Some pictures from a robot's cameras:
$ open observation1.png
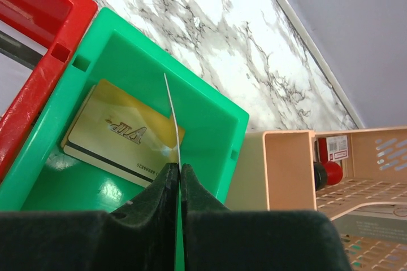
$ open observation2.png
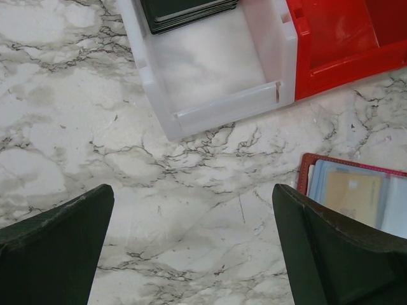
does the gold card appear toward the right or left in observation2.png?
right

